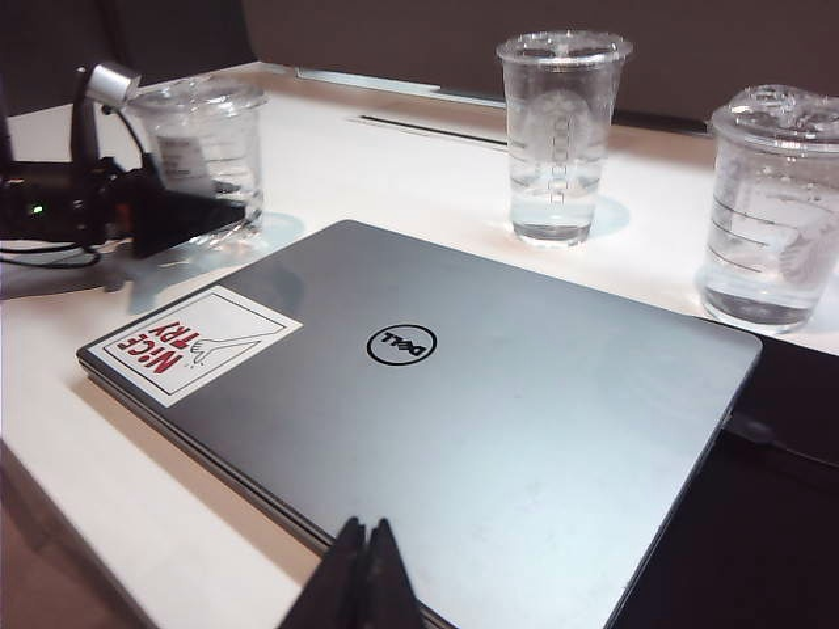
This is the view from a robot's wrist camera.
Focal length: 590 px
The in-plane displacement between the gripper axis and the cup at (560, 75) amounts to 9 cm right and 1 cm up.
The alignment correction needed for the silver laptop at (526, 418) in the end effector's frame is 5 cm right and 11 cm down.
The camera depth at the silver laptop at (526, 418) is 28 cm.
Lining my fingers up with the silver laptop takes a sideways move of 5 cm right.
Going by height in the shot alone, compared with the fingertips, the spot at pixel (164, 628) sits lower.
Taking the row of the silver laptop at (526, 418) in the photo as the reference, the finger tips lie below it.
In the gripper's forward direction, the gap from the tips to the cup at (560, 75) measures 36 cm.
